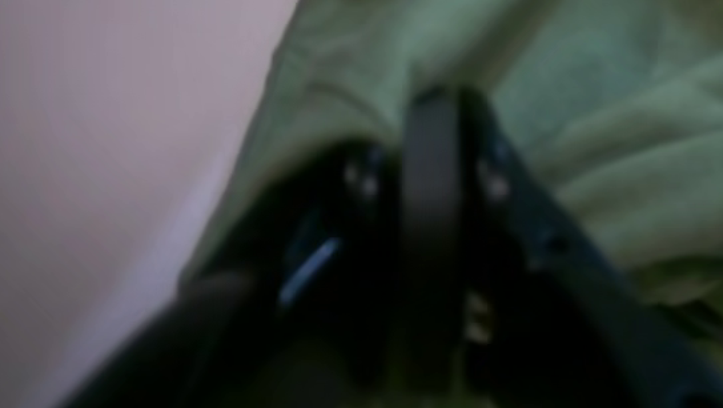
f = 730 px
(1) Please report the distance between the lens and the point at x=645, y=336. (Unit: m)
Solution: about 0.067 m
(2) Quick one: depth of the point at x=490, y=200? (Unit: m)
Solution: about 0.091 m
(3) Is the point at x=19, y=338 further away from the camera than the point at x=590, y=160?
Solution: yes
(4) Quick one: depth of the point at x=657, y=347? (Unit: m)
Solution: about 0.066 m
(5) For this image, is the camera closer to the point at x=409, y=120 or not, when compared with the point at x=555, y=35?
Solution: yes
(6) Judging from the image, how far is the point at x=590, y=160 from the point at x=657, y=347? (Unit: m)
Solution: about 0.092 m
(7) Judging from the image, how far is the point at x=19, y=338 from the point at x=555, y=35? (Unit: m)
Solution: about 0.190 m
